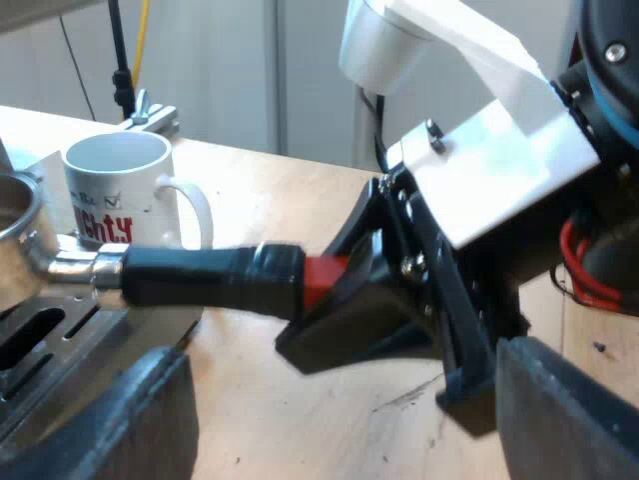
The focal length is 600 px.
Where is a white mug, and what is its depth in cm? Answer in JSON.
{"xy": [120, 190], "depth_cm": 44.8}
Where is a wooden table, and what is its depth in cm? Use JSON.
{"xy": [299, 420], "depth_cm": 37.8}
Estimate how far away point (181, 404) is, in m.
0.111
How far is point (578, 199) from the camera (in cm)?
18.2
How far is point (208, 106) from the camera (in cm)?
130.1
